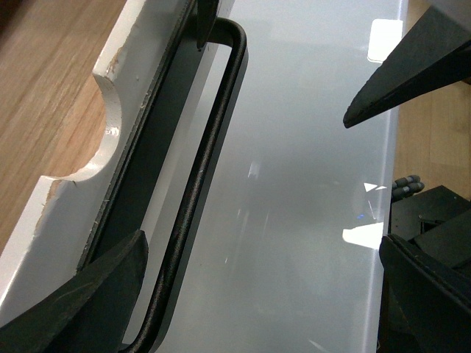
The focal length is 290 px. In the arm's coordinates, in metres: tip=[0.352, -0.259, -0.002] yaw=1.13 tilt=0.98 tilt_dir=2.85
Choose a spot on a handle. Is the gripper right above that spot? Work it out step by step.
Handle: pixel (207, 162)
Where the gripper would land: (285, 290)
Gap right in the picture: about -0.022 m
Gap up in the picture: about 0.036 m
Picture right, in the arm's axes = (cos(yaw), sin(yaw)) = (cos(1.13), sin(1.13)) = (0.427, 0.904)
Picture up, in the arm's axes = (-sin(yaw), cos(yaw)) = (-0.904, 0.427)
Move = gap right * picture right + gap up * picture up = -0.022 * (0.427, 0.904) + 0.036 * (-0.904, 0.427) = (-0.042, -0.005) m
Target = tip + move = (0.352, -0.259) + (-0.042, -0.005) = (0.310, -0.264) m
Length of the move = sqrt((-0.042)^2 + (-0.005)^2) = 0.042 m
Lined up (within 0.02 m)? 0.042 >= 0.02, so no
